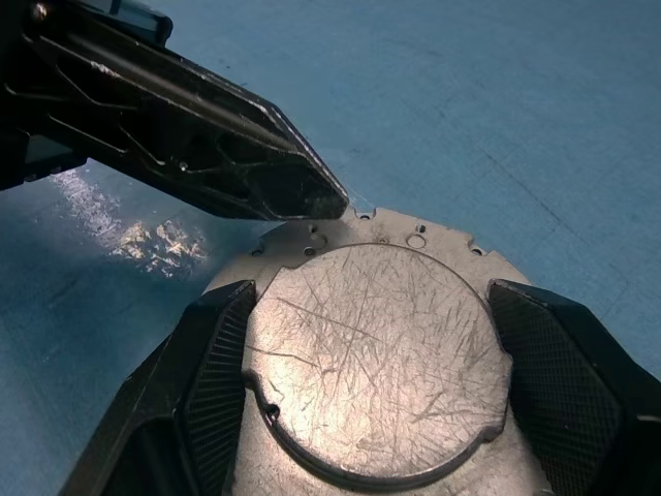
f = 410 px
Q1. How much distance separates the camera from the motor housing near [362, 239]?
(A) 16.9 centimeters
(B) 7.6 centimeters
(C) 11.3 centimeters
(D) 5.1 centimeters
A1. C

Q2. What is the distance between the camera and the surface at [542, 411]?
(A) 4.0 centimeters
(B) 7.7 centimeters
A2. B

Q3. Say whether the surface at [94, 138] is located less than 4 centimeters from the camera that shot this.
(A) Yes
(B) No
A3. B

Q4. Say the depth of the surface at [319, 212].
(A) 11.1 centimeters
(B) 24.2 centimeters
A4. A

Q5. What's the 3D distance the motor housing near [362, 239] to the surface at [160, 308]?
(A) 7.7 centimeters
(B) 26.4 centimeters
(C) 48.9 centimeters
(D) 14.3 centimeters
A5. A

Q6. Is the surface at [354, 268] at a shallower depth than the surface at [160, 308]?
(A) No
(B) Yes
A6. B

